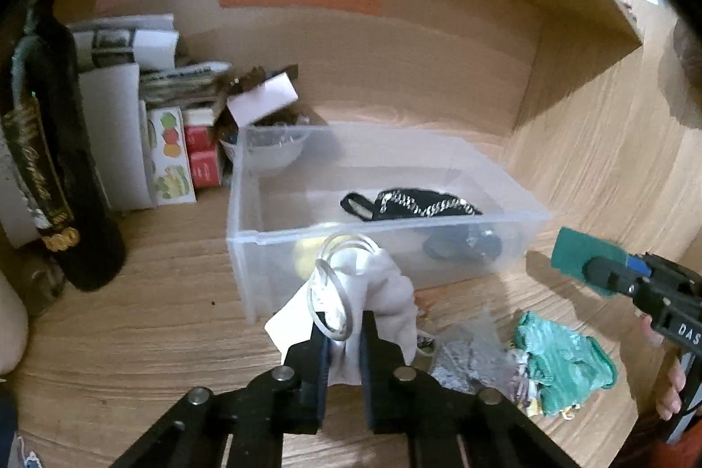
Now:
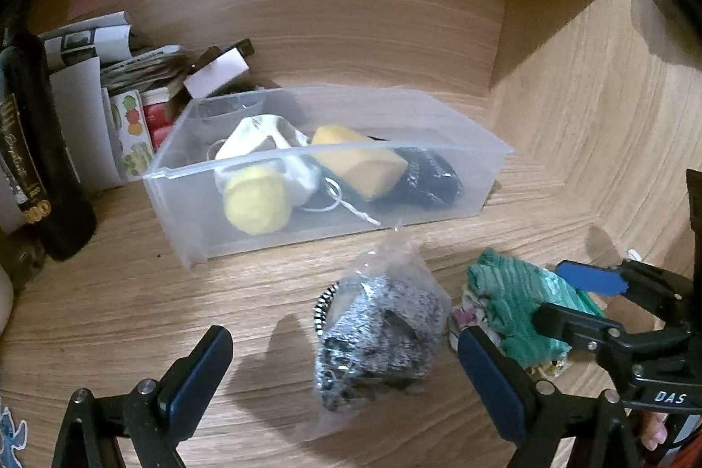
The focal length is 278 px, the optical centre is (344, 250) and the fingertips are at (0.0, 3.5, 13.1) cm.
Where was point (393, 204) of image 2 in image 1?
[448, 265]
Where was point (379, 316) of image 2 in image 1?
[465, 380]
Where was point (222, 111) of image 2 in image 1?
[268, 142]
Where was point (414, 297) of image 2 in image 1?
[487, 363]
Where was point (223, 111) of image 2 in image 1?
[269, 142]
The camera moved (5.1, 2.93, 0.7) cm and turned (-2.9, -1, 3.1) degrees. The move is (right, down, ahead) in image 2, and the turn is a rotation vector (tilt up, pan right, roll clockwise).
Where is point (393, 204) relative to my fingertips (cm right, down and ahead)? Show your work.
In image 1: (448, 265)
Lens distortion: too large to triangulate
Estimated depth ≈ 19.4 cm
Right of the camera = (x - centre x) · depth / focal length = (393 - 344) · 19.4 / 278 = 3.4 cm
Down from the camera = (y - centre y) · depth / focal length = (204 - 250) · 19.4 / 278 = -3.2 cm
Offset = (right, down, depth) - fingertips = (3.4, -3.2, 19.4) - (0.0, 3.5, 13.1) = (3.4, -6.7, 6.3) cm
Between the fingers? no
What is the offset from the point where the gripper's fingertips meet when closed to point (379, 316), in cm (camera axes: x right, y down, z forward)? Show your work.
In image 1: (465, 380)
Lens distortion: too large to triangulate
Estimated depth ≈ 11.1 cm
Right of the camera = (x - centre x) · depth / focal length = (379 - 344) · 11.1 / 278 = 1.4 cm
Down from the camera = (y - centre y) · depth / focal length = (316 - 250) · 11.1 / 278 = 2.6 cm
Offset = (right, down, depth) - fingertips = (1.4, 2.6, 11.1) - (0.0, 3.5, 13.1) = (1.4, -0.9, -2.0) cm
Between the fingers? maybe
